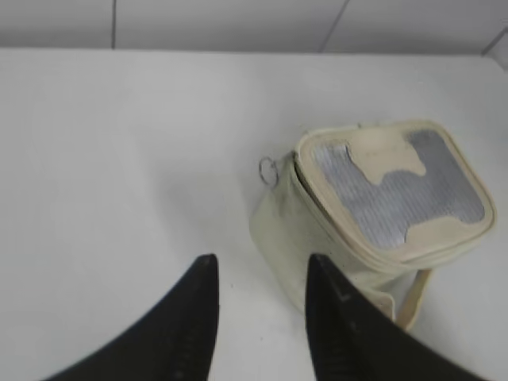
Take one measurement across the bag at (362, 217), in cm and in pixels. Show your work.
True size ≈ 23.8 cm
Edges: (293, 303), (438, 126)
Size in pixels = sqrt((438 - 293)^2 + (303 - 126)^2) = 229 px
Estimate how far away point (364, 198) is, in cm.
32.9
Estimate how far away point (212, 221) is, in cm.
44.1
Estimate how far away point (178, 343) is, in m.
0.073
